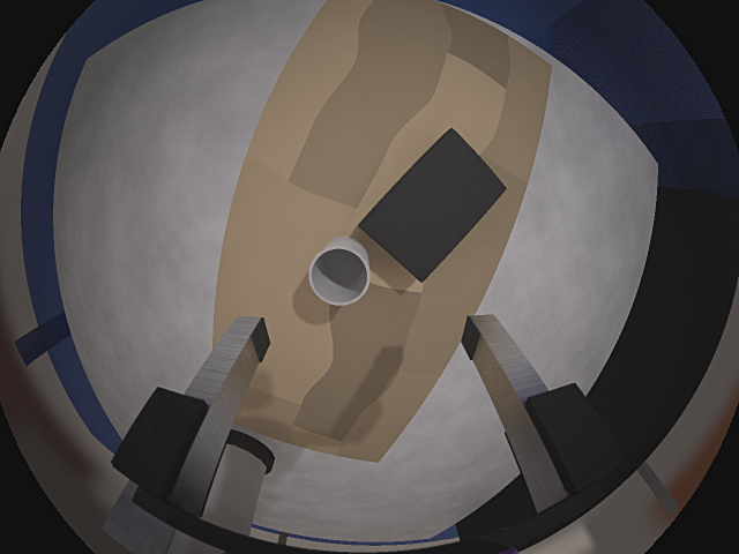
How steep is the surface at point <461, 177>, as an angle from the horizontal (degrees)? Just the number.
0
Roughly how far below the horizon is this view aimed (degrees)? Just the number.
74
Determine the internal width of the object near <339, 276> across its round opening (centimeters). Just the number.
3
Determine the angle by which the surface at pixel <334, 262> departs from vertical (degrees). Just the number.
90
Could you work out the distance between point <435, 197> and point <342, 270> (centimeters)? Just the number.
8
